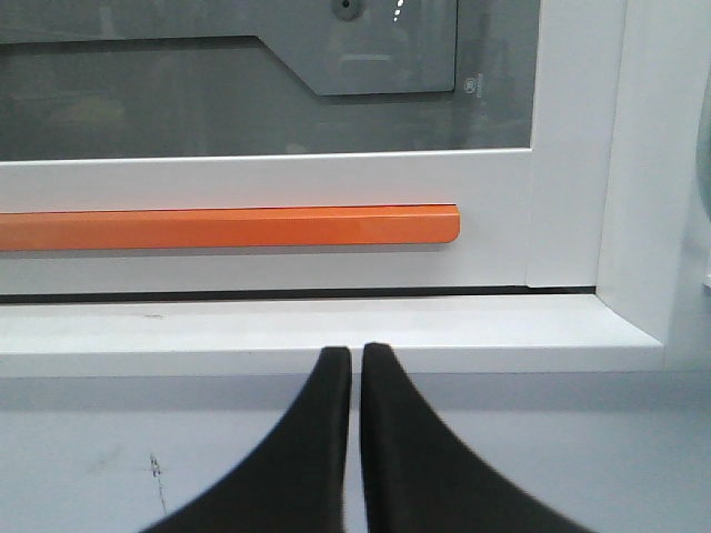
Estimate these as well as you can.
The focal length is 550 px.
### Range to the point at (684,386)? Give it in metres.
Around 0.382 m.

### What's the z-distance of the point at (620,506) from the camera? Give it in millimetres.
It's roughly 428 mm from the lens.

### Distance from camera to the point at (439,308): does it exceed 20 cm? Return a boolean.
True

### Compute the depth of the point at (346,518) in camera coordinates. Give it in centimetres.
42.7 cm, roughly.

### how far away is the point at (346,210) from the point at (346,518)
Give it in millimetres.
239 mm

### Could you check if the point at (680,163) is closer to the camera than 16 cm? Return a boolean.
False

